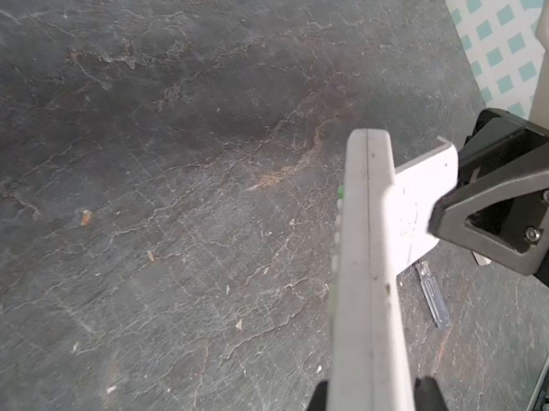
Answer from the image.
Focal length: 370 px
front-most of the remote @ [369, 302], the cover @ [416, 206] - the remote
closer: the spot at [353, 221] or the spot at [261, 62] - the spot at [353, 221]
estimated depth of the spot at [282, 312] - 29 centimetres
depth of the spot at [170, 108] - 30 centimetres
